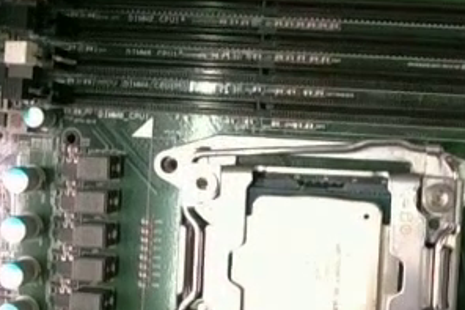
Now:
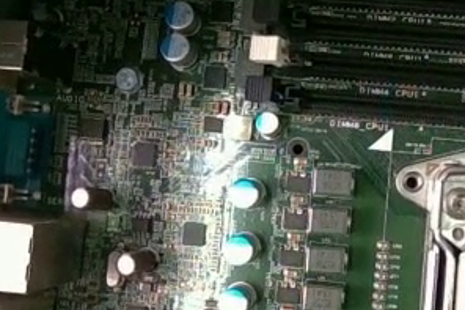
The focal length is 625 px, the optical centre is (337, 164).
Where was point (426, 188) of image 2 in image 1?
[178, 169]
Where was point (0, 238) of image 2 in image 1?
out of view
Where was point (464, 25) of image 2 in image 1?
[212, 23]
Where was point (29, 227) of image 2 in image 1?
out of view
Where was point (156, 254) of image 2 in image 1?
out of view
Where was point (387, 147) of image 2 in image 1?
[148, 134]
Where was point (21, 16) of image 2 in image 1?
out of view
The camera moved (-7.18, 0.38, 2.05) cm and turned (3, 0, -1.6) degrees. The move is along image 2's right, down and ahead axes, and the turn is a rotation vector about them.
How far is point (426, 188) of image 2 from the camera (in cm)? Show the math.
Same point in image 1: (178, 169)
Lens distortion: small
With the camera's turn undone = (178, 169) rotated by (-3, 0, 1.6) degrees = (177, 197)
Disparity in x = 177 - 426 = -249 px
Pixels from centre = 177 - 337 = -160 px
Depth = (focal length * move right - pixels from centre * move ahead) / disparity = (625 * (-7.18) - (-160) * 2.05) / (-249) = (-4487.5 - (-328)) / (-249) = -4159.5 / (-249) = 16.7 cm
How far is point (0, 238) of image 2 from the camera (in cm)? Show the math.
Same point in image 1: out of view, so can't triangulate
Estimated depth ~ 14.6 cm
